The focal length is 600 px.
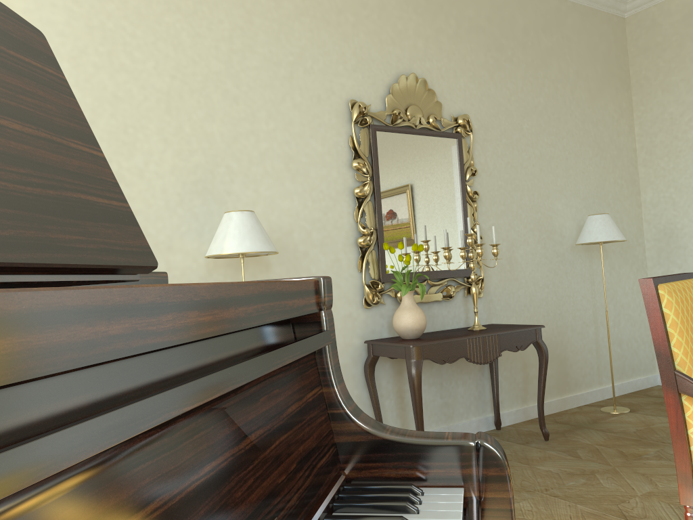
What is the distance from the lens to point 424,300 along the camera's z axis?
4112 millimetres

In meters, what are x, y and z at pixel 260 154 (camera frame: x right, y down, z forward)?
(-0.51, -0.63, 3.57)

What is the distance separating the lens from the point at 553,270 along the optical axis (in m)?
4.93

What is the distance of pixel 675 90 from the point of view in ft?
17.6

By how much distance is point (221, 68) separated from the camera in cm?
347

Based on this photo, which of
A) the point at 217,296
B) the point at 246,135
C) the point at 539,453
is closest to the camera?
the point at 217,296

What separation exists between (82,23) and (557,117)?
373cm

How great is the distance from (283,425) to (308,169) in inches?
123

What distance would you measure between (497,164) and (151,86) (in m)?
2.64

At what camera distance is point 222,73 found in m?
3.47

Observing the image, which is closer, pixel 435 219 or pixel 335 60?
pixel 335 60

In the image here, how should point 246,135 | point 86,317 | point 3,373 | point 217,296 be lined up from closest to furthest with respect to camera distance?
point 3,373
point 86,317
point 217,296
point 246,135

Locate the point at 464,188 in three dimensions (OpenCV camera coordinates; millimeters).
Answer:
(859, -519, 4366)

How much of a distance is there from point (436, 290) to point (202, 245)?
1.70 meters

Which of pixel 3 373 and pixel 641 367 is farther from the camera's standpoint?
pixel 641 367

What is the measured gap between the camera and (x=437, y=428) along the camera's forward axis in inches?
163

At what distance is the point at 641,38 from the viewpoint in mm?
5620

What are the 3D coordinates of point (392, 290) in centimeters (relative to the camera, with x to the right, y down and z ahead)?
(30, 20, 399)

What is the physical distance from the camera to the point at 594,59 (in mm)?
5434

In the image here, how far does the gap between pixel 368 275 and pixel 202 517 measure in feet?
11.3

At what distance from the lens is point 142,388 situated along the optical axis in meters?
0.49

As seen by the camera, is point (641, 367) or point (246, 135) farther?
point (641, 367)

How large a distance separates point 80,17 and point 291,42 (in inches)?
48.0
